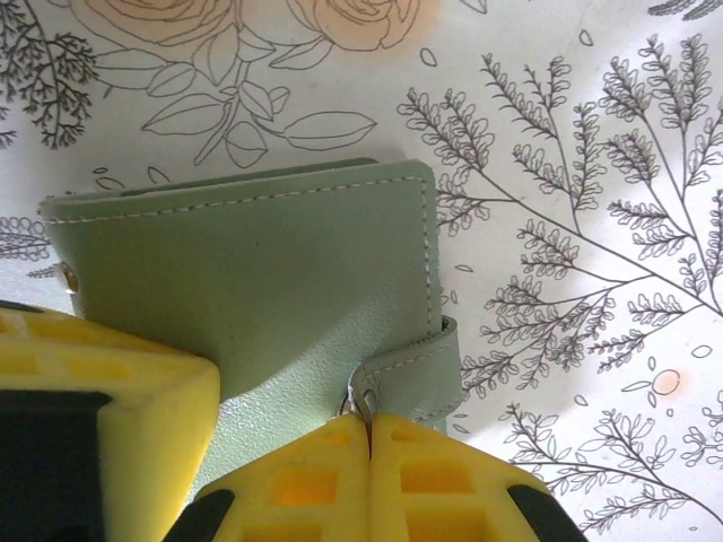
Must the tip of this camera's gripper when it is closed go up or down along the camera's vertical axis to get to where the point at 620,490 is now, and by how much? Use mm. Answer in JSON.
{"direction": "down", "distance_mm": 38}

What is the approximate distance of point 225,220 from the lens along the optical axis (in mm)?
86

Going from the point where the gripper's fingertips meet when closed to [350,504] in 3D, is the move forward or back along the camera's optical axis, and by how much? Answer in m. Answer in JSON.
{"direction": "back", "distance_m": 0.034}

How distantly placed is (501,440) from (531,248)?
0.195 feet

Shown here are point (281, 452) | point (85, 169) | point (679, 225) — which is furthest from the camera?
point (679, 225)

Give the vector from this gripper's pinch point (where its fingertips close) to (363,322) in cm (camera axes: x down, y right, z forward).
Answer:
(-2.4, -0.2, 0.3)

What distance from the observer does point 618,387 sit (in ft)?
0.433

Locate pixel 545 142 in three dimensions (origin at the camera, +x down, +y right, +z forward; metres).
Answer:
(-0.031, 0.044, 0.107)

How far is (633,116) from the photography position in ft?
0.355

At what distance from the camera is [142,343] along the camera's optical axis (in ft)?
0.293

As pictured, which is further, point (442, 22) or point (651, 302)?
point (651, 302)

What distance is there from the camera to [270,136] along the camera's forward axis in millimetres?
98

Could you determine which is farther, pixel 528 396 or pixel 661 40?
pixel 528 396

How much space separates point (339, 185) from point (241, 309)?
0.033 metres

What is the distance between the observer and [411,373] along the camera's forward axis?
102 mm

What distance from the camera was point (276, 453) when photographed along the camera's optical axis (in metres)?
0.074

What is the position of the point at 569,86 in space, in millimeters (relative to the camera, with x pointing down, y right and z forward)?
(-44, 49, 104)

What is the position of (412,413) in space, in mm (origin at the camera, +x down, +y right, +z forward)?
(34, 11, 105)

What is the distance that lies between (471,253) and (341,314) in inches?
1.56

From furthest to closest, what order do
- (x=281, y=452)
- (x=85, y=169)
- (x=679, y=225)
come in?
(x=679, y=225)
(x=85, y=169)
(x=281, y=452)

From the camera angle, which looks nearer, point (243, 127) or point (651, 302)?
point (243, 127)

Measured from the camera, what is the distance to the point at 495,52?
3.92 inches

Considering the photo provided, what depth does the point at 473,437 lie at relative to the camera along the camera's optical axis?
0.130 metres

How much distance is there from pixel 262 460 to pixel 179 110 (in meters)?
0.073

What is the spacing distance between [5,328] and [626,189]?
13.9 centimetres

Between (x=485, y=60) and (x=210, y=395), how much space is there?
94 millimetres

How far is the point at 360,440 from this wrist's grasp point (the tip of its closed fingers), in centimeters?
1.6
